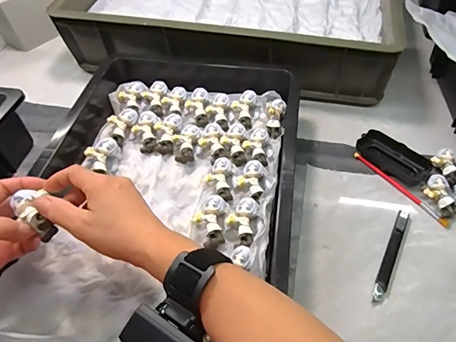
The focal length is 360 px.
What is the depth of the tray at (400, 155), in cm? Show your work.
Edges: (359, 138), (428, 179)
Physical span parallel to the image plane ≈ 11.7 cm
Span in the image = √((428 - 359)² + (179 - 138)²) = 80 px
Distance from the camera = focal length × physical span / span in the image = 360 × 11.7 / 80 = 52.6 cm
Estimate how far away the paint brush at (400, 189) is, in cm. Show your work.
Edges: (355, 152), (449, 226)
Physical span parallel to the image plane ≈ 16.8 cm
Span in the image = √((449 - 355)² + (226 - 152)²) = 120 px
Distance from the camera = focal length × physical span / span in the image = 360 × 16.8 / 120 = 50.4 cm
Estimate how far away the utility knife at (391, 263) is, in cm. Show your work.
Edges: (405, 212), (374, 304)
Physical span parallel to the image plane ≈ 11.8 cm
Span in the image = √((405 - 374)² + (304 - 212)²) = 97 px
Distance from the camera = focal length × physical span / span in the image = 360 × 11.8 / 97 = 43.8 cm
